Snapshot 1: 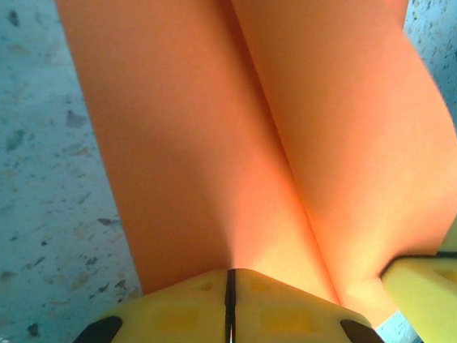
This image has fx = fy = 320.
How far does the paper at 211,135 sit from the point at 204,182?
0.011 metres

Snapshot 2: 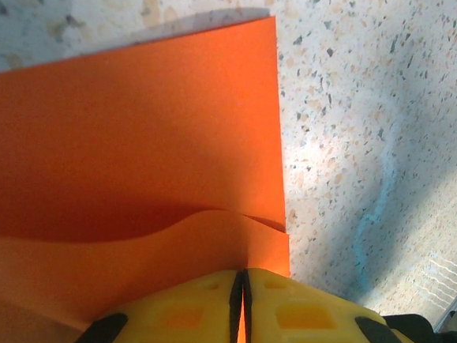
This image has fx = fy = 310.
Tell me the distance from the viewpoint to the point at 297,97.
0.082 metres

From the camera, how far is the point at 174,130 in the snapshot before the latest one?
0.064 metres

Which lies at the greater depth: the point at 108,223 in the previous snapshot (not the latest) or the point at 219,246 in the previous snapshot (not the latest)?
the point at 219,246 in the previous snapshot (not the latest)

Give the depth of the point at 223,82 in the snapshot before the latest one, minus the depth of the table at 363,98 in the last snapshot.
-0.035 metres

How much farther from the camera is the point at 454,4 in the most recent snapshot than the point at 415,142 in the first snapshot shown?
0.044 metres

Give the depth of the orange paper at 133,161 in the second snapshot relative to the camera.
0.060 metres

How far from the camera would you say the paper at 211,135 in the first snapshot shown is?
0.070 metres

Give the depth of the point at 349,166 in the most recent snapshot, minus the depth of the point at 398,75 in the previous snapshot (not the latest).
0.048 metres

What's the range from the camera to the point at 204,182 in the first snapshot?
0.074 metres

